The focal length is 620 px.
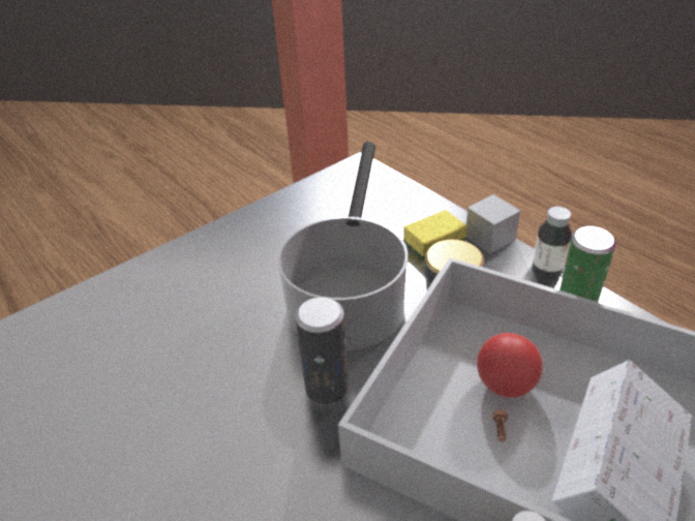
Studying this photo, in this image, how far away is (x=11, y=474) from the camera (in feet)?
2.27

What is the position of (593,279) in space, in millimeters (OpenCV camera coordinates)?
(307, 24, 762)

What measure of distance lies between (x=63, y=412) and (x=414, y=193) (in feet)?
2.10

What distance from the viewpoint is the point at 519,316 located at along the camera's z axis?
0.82 m

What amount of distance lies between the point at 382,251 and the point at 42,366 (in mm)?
473

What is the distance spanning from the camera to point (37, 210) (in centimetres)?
258.3

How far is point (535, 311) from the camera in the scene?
800 mm

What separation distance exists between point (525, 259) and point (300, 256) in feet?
1.12

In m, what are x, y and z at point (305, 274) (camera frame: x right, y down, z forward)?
(-0.061, 0.020, 0.903)

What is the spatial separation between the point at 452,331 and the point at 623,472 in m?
0.30

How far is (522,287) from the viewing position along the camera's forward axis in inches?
30.98

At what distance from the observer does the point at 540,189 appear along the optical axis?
2552mm

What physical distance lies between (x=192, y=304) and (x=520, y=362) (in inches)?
18.27

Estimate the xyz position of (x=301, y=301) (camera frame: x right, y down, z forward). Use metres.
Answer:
(-0.057, 0.051, 0.771)

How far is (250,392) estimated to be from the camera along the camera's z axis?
76.3cm

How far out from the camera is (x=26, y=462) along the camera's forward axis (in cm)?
70.2

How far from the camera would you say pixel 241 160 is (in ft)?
9.28
